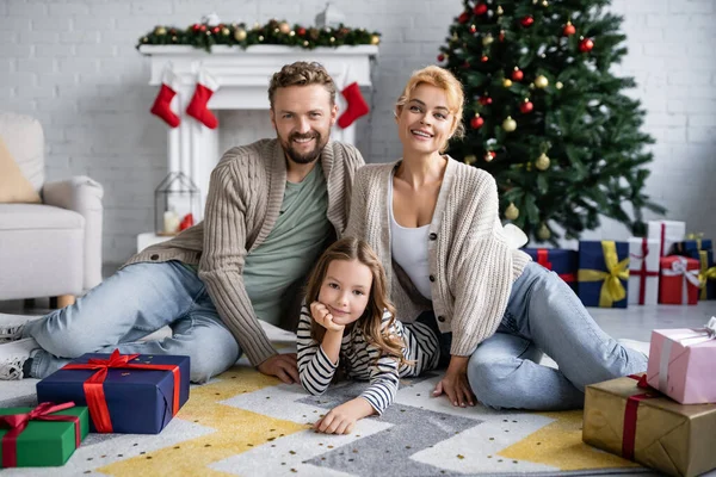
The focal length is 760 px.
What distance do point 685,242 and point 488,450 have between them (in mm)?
2390

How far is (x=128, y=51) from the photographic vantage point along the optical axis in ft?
15.1

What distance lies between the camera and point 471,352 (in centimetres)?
191

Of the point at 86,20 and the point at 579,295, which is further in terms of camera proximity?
the point at 86,20

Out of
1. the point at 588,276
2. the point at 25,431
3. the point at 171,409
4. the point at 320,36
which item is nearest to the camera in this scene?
the point at 25,431

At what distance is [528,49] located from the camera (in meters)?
3.44

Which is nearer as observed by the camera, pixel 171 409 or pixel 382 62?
pixel 171 409

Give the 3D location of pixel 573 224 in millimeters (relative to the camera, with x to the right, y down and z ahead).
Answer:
(1033, -66, 3650)

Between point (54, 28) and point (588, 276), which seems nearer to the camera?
point (588, 276)

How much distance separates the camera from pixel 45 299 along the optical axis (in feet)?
11.1

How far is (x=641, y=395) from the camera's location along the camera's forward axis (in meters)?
1.52

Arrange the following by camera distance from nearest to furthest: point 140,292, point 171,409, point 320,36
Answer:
point 171,409 → point 140,292 → point 320,36

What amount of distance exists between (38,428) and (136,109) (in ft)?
11.3

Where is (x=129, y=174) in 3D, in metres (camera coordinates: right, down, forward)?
(-1.40, -0.39, 4.66)

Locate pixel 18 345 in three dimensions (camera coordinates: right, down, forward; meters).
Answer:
(-0.94, 0.30, 2.11)

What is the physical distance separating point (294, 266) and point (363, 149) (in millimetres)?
2458

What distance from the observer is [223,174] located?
2.15 metres

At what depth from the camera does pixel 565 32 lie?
3.42 meters

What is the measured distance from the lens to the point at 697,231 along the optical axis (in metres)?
4.39

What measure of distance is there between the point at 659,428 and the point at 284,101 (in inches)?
49.6

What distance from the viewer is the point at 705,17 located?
169 inches

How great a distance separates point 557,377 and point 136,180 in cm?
343

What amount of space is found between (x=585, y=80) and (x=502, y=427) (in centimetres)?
216
